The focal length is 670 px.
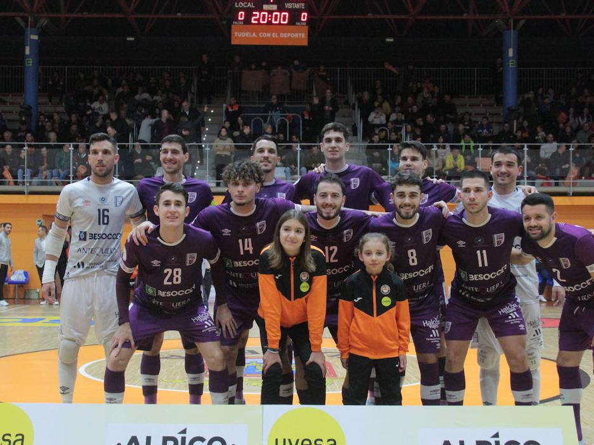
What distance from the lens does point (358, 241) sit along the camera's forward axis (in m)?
5.81

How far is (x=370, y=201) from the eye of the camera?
6.87 metres

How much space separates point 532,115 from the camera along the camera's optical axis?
2154 centimetres

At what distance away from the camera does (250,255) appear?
228 inches

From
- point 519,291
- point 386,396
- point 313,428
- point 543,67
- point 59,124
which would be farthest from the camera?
point 543,67

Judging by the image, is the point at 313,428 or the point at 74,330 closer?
the point at 313,428

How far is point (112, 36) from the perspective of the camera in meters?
26.0

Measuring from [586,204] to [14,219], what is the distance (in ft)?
52.8

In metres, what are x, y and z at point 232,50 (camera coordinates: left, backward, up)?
(2.50, -25.93, 6.64)

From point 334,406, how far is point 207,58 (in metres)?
22.6

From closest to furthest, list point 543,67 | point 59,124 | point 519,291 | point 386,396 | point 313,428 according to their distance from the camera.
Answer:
point 313,428
point 386,396
point 519,291
point 59,124
point 543,67

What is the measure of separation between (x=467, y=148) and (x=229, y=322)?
1255cm

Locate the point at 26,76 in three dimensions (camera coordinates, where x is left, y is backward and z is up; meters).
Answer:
(9.32, -22.87, 5.04)

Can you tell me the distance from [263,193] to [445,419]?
2.94 metres

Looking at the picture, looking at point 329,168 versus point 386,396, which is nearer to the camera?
point 386,396

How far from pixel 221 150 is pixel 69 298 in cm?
1104

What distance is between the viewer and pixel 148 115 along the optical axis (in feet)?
71.3

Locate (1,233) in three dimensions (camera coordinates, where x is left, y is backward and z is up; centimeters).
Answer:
(767, -1722, -29)

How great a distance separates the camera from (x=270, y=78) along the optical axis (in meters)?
24.3

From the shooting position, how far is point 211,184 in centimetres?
1580

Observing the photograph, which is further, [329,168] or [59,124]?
[59,124]

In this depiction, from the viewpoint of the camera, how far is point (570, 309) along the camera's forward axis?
5.64 m

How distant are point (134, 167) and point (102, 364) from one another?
8002 mm
